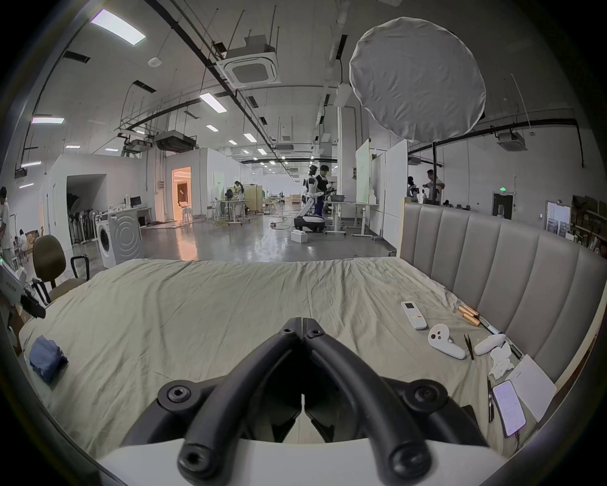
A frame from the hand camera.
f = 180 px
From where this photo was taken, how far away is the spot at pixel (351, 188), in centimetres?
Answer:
approximately 549.9 centimetres
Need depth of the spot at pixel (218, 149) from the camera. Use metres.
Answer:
approximately 6.813 metres
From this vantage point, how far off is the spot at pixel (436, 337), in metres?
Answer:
approximately 0.358 metres
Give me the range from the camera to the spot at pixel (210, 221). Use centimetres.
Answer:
approximately 589.7 centimetres
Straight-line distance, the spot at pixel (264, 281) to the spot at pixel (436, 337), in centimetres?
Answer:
approximately 68.7 centimetres
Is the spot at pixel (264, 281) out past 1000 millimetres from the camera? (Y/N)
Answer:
N
